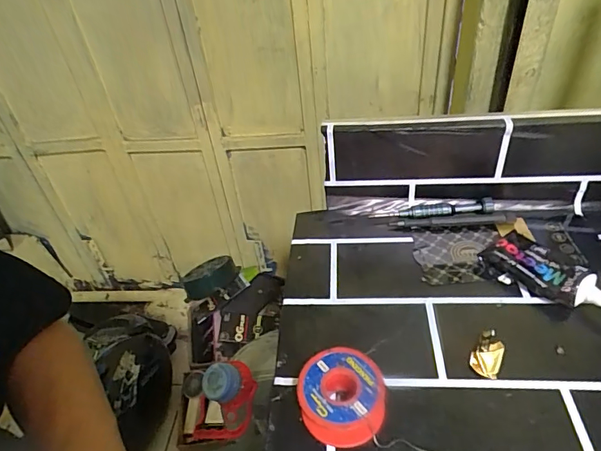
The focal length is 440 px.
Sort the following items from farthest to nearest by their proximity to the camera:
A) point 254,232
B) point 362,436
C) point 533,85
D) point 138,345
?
point 254,232 > point 138,345 > point 533,85 > point 362,436

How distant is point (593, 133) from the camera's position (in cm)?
37.1

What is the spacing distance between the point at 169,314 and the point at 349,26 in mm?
884

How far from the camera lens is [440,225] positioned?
40.7 cm

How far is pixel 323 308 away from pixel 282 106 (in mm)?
716

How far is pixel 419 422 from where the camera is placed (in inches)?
11.02

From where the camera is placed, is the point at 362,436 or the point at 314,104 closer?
the point at 362,436

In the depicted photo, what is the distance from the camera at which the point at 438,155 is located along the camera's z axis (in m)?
0.394

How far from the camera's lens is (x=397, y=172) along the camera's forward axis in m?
0.409

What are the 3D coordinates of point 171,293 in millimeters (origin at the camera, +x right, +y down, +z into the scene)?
(-374, 196, 1270)

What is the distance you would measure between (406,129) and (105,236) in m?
1.110

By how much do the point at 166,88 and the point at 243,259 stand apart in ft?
1.705

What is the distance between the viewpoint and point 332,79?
1.023 m

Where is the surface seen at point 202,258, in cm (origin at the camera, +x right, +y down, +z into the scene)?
(-28.9, 9.8, 130.0)

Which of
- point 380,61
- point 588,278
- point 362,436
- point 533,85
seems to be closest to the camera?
point 362,436

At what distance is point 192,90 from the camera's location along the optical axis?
972 millimetres

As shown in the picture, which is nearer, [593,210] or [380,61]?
[593,210]

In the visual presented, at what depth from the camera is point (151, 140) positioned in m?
1.054

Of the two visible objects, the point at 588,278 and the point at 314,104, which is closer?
the point at 588,278

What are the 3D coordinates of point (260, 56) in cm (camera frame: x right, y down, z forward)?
(-8.3, -35.3, 91.8)

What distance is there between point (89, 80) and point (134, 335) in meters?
0.617

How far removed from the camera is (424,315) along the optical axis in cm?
34.3

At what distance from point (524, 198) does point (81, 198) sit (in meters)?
1.118
